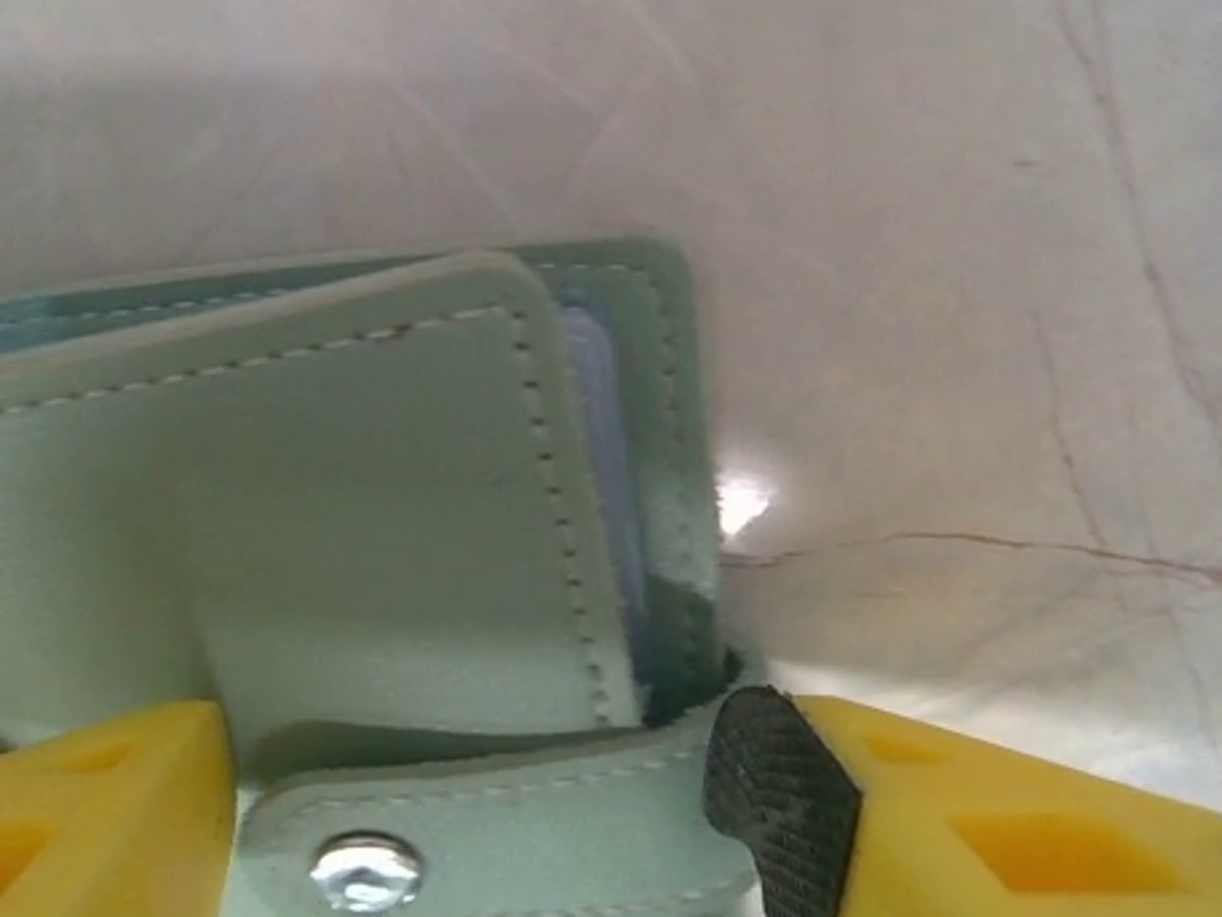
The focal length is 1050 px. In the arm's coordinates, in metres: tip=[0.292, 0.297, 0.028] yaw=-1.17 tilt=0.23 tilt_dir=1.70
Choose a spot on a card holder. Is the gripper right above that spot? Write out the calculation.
Card holder: at (290, 493)
Going straight down, the gripper lands at: (493, 752)
Error right in the picture: about -0.015 m
Error up in the picture: about 0.027 m
Picture right, in the arm's axes = (cos(yaw), sin(yaw)) = (cos(-1.17), sin(-1.17)) = (0.390, -0.921)
Picture up, in the arm's axes = (-sin(yaw), cos(yaw)) = (0.921, 0.390)
Move = error right * picture right + error up * picture up = -0.015 * (0.390, -0.921) + 0.027 * (0.921, 0.390) = (0.019, 0.024) m
Target = tip + move = (0.292, 0.297) + (0.019, 0.024) = (0.311, 0.321) m
Length of the move = sqrt(0.019^2 + 0.024^2) = 0.031 m
Lined up (within 0.02 m)? 0.031 >= 0.02, so no
